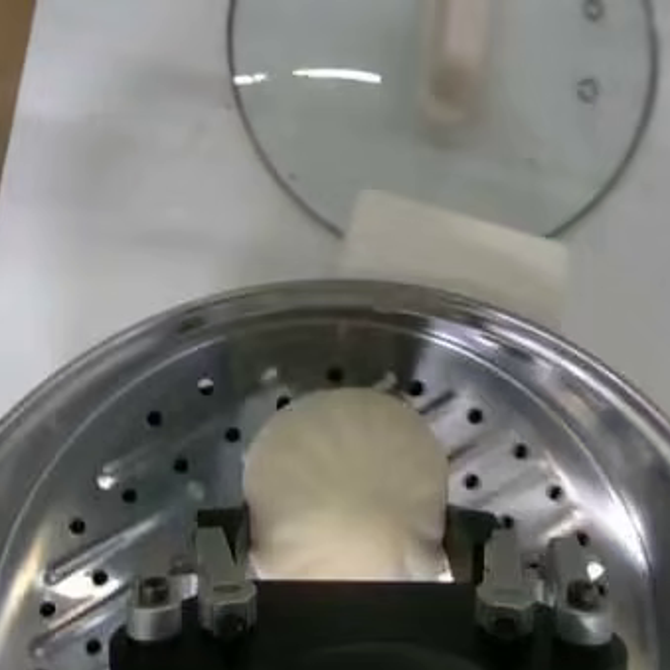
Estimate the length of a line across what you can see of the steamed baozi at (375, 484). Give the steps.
Actual size ≈ 7.2 cm
Endpoints: (244, 484), (447, 484)
Size in pixels = 447 - 244 = 203 px
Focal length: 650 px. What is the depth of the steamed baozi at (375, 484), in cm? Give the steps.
Depth = focal length · actual size / size in pixels = 650 · 7.2 / 203 = 23.1 cm
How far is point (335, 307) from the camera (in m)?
0.207
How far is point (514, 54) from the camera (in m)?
0.421
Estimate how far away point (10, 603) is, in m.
0.258
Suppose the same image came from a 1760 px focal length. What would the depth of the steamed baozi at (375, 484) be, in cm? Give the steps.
Depth = focal length · actual size / size in pixels = 1760 · 7.2 / 203 = 62.4 cm
